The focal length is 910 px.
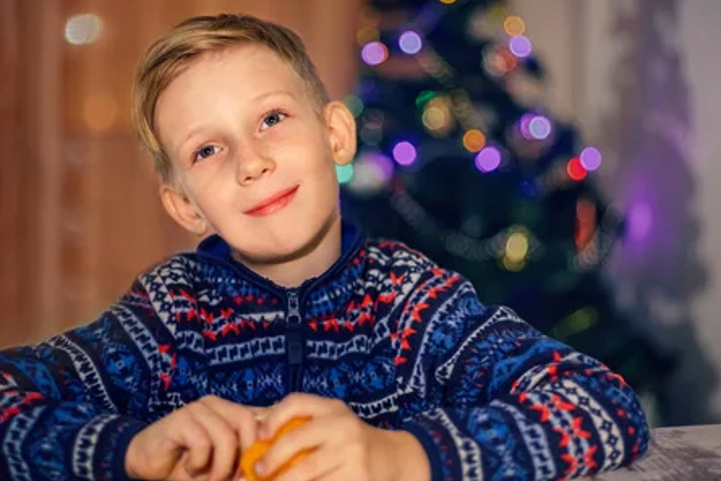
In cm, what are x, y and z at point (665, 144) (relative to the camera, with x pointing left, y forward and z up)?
(-114, 341, 36)

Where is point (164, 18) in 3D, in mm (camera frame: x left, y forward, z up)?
(722, 3323, 817)

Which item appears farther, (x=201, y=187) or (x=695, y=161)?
(x=695, y=161)

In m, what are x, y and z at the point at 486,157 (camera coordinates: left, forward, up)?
(-0.36, 2.62, 0.24)

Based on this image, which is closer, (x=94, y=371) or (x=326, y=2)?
(x=94, y=371)

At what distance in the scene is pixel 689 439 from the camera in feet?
3.46

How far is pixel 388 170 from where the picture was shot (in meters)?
2.60

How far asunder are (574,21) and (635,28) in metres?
0.25

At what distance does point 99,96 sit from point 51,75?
0.18 m

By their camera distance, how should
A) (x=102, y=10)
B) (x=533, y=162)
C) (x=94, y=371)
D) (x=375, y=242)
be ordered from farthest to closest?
(x=102, y=10)
(x=533, y=162)
(x=375, y=242)
(x=94, y=371)

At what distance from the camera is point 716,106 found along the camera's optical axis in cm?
329

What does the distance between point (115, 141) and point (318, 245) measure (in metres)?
2.22

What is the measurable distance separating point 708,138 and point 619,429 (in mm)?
2613

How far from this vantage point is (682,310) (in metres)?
3.44

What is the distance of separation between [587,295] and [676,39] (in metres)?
1.20

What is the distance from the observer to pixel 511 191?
264 centimetres

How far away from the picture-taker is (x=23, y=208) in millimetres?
3271

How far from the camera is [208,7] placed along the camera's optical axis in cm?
335

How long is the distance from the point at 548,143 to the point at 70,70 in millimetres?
1746

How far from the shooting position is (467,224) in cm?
264

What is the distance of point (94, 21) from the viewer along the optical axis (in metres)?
3.27

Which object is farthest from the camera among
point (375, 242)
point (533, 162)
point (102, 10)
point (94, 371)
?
point (102, 10)
